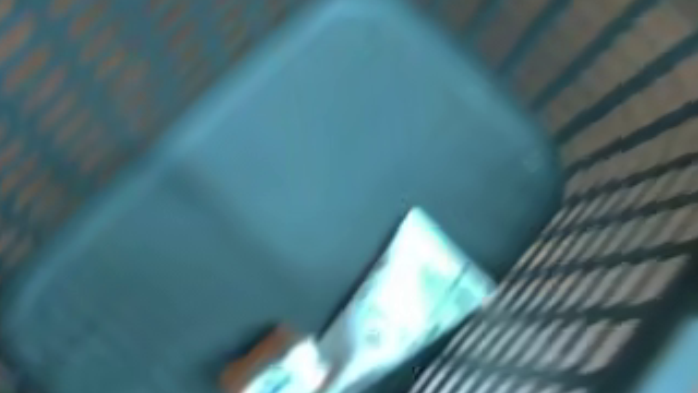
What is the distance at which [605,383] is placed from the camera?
257 mm

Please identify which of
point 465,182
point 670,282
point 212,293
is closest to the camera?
point 670,282

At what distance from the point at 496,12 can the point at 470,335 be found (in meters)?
0.208

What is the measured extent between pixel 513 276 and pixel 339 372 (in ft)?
0.443

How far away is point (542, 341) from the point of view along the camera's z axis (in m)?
0.337

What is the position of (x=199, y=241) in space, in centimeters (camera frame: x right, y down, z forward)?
(-9.6, 2.9, 47.4)

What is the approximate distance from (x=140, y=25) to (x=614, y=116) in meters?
0.281

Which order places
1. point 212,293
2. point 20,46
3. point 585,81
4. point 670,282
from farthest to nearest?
point 212,293
point 585,81
point 20,46
point 670,282

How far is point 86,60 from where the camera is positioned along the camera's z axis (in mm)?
348

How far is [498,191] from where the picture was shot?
19.79 inches

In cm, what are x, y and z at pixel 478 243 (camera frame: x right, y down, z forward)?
(9.2, 3.3, 49.2)

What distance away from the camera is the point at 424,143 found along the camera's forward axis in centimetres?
50.6

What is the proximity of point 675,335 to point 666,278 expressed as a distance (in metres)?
0.039

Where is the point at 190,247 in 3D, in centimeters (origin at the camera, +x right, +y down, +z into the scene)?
(-10.1, 3.3, 47.3)

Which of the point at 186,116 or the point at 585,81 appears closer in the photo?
the point at 585,81

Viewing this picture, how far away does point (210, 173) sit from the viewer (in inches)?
19.07

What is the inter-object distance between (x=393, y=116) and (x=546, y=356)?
0.237 m

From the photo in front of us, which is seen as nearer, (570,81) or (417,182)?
(570,81)

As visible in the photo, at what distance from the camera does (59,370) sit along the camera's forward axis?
17.60 inches

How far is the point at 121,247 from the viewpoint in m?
0.468

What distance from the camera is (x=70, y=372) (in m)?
0.448

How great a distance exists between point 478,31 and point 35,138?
0.283m

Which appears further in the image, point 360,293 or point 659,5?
point 360,293
